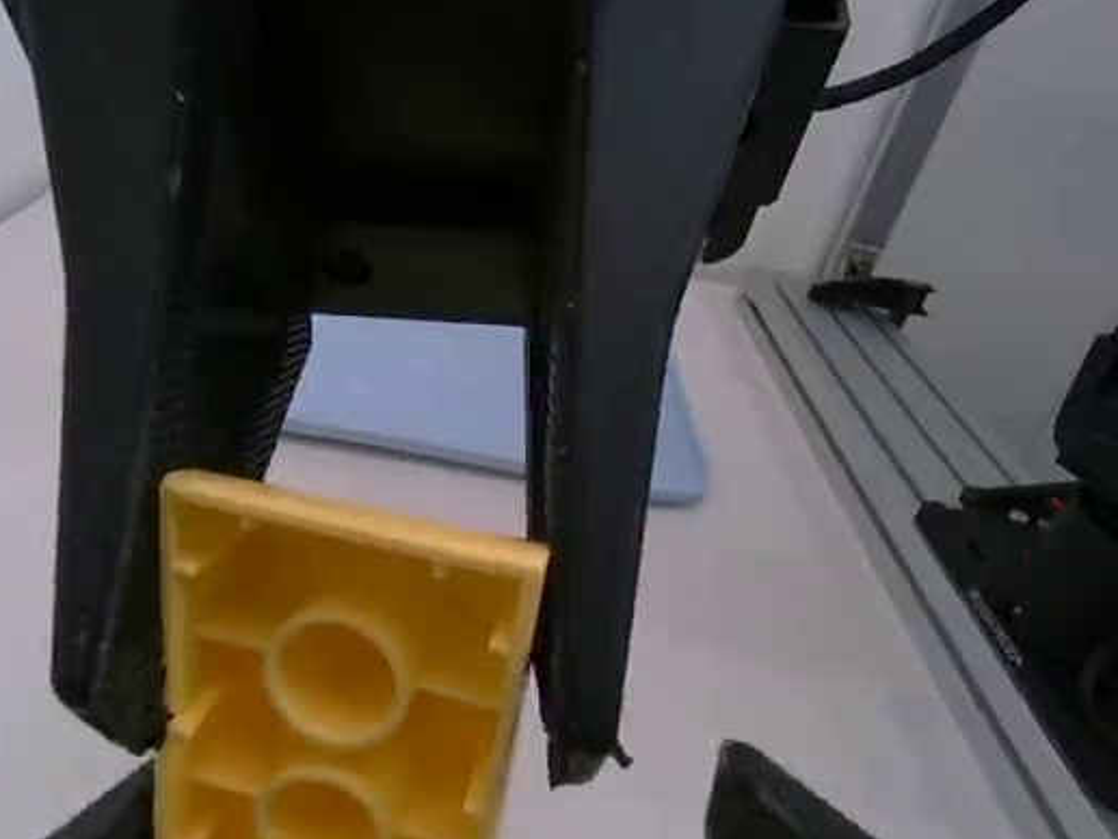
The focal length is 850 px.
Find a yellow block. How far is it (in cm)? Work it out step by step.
Position in the image: (329, 742)
Opposite edges: (170, 712), (508, 775)
Span in pixels = sqrt((508 - 170)**2 + (775 - 712)**2) = 344 px
Actual span ~ 3.0 cm
Distance = focal length * actual span / span in pixels = 850 * 3.0 / 344 = 7.4 cm
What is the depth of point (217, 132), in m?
0.082
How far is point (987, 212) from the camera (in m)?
0.822
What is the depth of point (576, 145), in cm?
7.0
